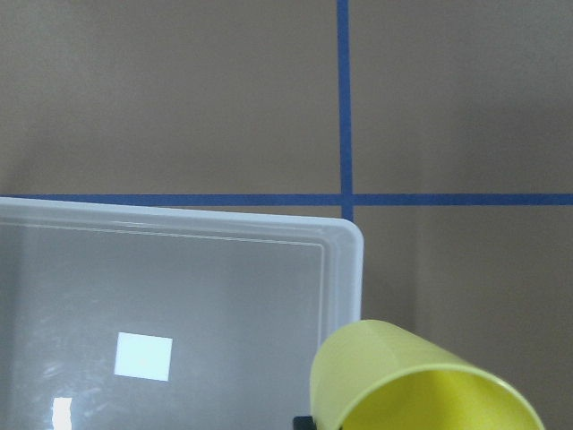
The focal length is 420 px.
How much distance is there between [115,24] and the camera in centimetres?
36.5

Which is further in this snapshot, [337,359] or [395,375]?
[337,359]

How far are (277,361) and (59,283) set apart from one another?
195 mm

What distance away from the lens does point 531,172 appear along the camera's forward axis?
354mm

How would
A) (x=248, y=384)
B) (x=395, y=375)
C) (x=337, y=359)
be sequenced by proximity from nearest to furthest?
(x=395, y=375) < (x=337, y=359) < (x=248, y=384)

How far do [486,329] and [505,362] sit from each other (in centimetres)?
3.1

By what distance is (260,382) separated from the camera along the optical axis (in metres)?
0.344

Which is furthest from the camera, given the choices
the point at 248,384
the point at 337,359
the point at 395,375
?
the point at 248,384

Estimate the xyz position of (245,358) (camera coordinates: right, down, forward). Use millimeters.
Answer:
(-34, 117, 346)

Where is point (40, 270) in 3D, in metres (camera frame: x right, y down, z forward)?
(-0.209, 0.045, 0.353)

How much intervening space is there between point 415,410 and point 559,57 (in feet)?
1.080

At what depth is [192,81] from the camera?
0.361 meters

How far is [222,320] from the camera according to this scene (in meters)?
0.348

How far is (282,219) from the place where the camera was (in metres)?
0.253

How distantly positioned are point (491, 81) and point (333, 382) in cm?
30.8

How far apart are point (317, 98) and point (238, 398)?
0.260 m

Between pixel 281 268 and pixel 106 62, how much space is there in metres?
0.235

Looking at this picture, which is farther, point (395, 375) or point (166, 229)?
point (166, 229)

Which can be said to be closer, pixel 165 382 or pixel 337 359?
pixel 337 359

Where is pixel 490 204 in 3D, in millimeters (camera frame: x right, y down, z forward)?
(172, -11, 352)

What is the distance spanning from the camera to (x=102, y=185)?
1.172 ft

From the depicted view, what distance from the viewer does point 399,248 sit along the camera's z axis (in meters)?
0.351

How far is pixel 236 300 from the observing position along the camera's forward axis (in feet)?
1.144
